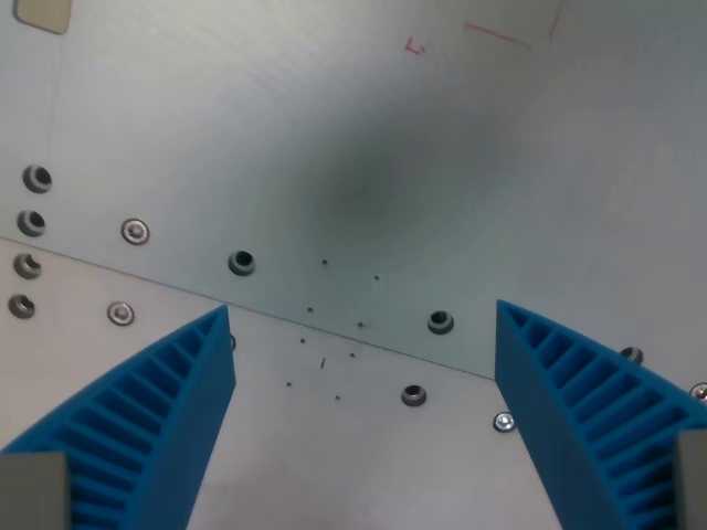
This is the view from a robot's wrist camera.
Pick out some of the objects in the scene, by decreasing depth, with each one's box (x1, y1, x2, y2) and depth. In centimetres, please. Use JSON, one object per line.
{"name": "silver metal screw", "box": [494, 412, 516, 433], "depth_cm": 48.8}
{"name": "silver metal screw", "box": [8, 295, 35, 319], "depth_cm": 46.3}
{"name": "silver metal screw", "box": [107, 301, 135, 327], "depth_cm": 46.2}
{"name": "silver metal screw", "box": [122, 219, 150, 245], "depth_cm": 44.1}

